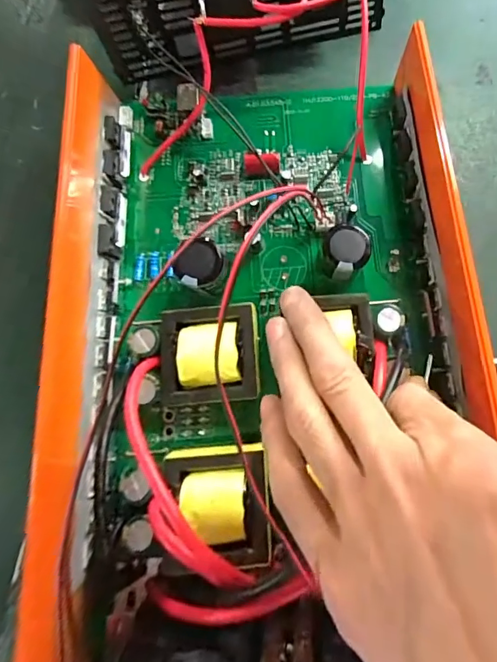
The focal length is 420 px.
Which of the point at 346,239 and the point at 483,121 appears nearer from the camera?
the point at 346,239

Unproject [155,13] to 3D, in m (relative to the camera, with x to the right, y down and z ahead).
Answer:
(-0.058, -0.195, 0.224)

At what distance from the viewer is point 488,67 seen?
0.239 m

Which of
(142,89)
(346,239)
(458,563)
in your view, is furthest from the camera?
(142,89)

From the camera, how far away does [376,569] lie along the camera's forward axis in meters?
0.148

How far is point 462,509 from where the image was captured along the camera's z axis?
131mm

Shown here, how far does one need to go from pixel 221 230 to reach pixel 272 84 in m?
0.115

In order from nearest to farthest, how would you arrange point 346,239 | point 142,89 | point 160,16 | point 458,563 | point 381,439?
1. point 458,563
2. point 381,439
3. point 346,239
4. point 160,16
5. point 142,89

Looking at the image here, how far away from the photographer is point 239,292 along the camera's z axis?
0.810ft

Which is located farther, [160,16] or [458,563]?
[160,16]

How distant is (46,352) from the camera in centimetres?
20.8

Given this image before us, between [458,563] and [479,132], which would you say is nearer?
[458,563]

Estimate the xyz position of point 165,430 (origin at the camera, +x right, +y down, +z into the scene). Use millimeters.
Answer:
(-40, 44, 252)

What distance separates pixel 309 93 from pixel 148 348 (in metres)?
0.179

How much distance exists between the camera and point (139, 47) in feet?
0.790

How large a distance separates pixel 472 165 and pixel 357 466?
0.205 m

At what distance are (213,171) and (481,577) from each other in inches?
8.63

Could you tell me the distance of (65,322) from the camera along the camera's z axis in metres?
0.213

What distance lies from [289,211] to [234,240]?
0.119ft

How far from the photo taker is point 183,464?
8.76 inches

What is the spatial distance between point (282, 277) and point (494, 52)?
0.221 meters

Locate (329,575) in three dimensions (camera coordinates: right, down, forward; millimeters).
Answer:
(28, 71, 159)

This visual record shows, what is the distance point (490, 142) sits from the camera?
0.241 metres
